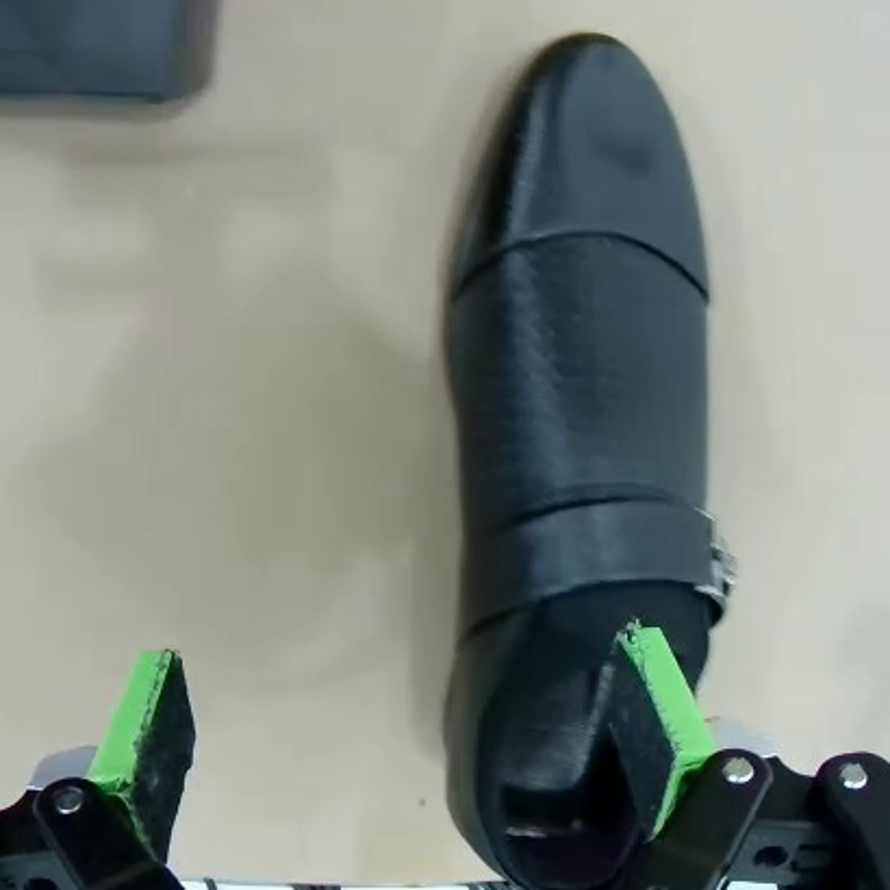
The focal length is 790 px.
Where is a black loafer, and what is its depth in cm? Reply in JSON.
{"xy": [578, 281], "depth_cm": 20.7}
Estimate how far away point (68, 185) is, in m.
0.226
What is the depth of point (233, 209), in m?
0.235
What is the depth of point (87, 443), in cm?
24.7
